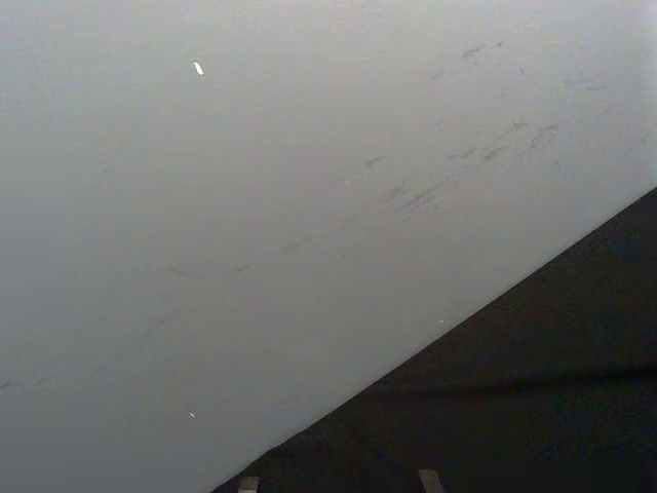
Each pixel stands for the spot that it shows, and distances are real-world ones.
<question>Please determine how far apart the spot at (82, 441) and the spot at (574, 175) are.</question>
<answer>576 millimeters</answer>
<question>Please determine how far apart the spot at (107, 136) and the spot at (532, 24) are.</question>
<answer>449 millimeters</answer>
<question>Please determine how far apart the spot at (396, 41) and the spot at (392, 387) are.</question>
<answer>326 millimeters</answer>
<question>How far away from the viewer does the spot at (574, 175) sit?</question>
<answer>485 millimeters</answer>
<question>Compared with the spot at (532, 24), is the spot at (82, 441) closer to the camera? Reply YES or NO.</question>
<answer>YES</answer>
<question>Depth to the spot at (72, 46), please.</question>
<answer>303 millimeters</answer>
